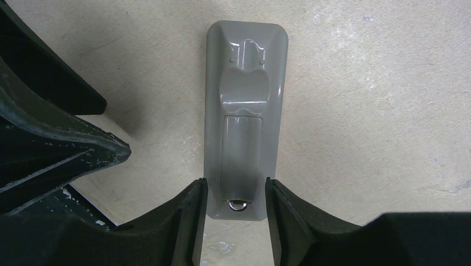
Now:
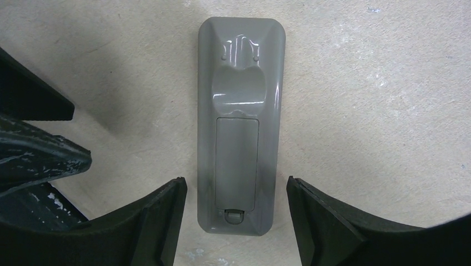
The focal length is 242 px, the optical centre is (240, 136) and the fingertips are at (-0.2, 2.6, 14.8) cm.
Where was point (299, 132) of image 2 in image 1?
[296, 128]
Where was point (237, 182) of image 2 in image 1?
[241, 174]
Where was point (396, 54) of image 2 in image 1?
[386, 60]
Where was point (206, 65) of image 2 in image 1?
[215, 66]
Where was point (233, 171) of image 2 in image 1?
[238, 164]
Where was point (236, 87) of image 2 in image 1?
[242, 88]
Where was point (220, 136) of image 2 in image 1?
[227, 132]
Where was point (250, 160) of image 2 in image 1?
[253, 154]
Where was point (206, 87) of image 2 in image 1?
[215, 87]
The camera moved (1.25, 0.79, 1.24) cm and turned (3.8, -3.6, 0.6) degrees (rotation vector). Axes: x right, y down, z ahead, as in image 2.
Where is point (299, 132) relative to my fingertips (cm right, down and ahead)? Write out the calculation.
Same point in image 1: (296, 128)
Lens distortion: small
With the camera's turn undone = (296, 128) rotated by (-3.8, 3.6, -0.6) degrees = (312, 143)
Shift in x = 312 - 299 = 13 px
Pixels from centre = 312 - 240 = 72 px
Depth = (focal length · move right - pixels from centre · move ahead) / shift = (242 · 1.25 - 72 · 1.24) / 13 = (302.5 - 89.28) / 13 = 213.22 / 13 = 16.4 cm
Right of the camera = (x - centre x) · depth / focal length = (299 - 240) · 16.4 / 242 = 4.0 cm
Down from the camera = (y - centre y) · depth / focal length = (132 - 136) · 16.4 / 242 = -0.3 cm
From the fingertips = (right, down, depth) - fingertips = (4.0, -0.3, 16.4) - (-0.2, 2.6, 14.8) = (4.2, -2.9, 1.6) cm
Is that point where the fingertips would close? no
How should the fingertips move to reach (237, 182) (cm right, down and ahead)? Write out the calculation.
Same point in image 1: (241, 174)
Lens distortion: small
With the camera's turn undone = (241, 174) rotated by (-3.8, 3.6, -0.6) degrees = (257, 191)
Shift in x = 257 - 237 = 20 px
Pixels from centre = 257 - 240 = 17 px
Depth = (focal length · move right - pixels from centre · move ahead) / shift = (242 · 1.25 - 17 · 1.24) / 20 = (302.5 - 21.08) / 20 = 281.42 / 20 = 14.1 cm
Right of the camera = (x - centre x) · depth / focal length = (237 - 240) · 14.1 / 242 = -0.2 cm
Down from the camera = (y - centre y) · depth / focal length = (182 - 136) · 14.1 / 242 = 2.7 cm
From the fingertips = (right, down, depth) - fingertips = (-0.2, 2.7, 14.1) - (-0.2, 2.6, 14.8) = (0.0, 0.1, -0.7) cm
Is that point where the fingertips would close? yes
